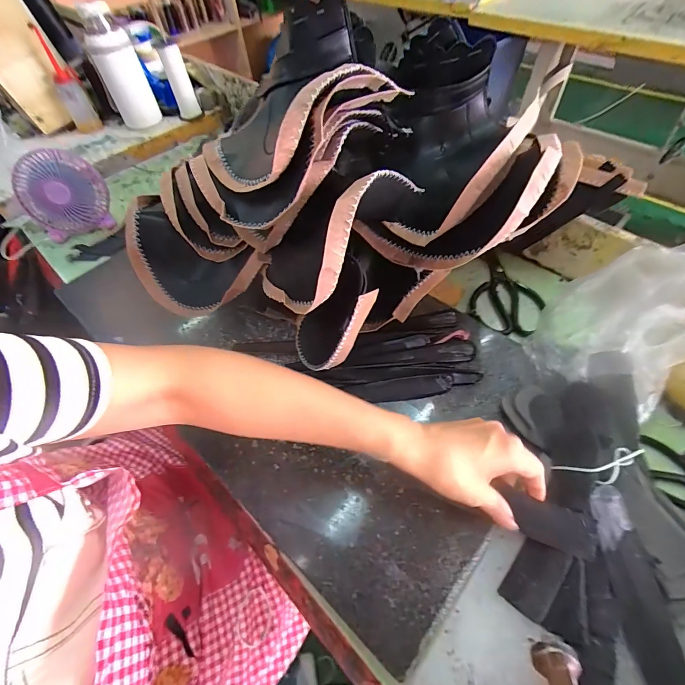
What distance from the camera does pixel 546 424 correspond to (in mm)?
357

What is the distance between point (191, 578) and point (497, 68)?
1.725 meters

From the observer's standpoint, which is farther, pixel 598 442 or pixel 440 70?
pixel 440 70

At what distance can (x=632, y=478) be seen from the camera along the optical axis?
318 mm

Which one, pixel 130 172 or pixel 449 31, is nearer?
pixel 449 31

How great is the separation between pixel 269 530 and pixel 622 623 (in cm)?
29.1

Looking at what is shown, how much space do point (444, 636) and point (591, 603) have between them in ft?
0.383

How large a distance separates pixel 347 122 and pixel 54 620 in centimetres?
41.1

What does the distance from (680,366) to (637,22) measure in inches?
54.41

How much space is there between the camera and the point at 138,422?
0.285 meters

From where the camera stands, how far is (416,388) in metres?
0.400

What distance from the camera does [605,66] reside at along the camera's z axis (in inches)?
54.18

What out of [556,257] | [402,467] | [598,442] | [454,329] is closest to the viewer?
[402,467]

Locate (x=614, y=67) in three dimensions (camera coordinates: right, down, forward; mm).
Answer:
(1015, -1027, 1350)

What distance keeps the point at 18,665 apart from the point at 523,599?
335 mm

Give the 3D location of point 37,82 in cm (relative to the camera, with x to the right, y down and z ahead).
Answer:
(-57.6, -49.2, 68.3)

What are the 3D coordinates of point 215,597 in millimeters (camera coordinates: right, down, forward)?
(-137, 275, 390)

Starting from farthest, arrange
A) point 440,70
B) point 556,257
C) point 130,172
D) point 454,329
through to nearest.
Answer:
point 130,172 → point 556,257 → point 454,329 → point 440,70

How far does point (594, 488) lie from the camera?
1.023 ft

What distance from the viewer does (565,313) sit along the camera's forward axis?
39.0 cm

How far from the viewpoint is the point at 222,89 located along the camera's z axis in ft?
2.545

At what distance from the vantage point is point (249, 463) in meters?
0.369
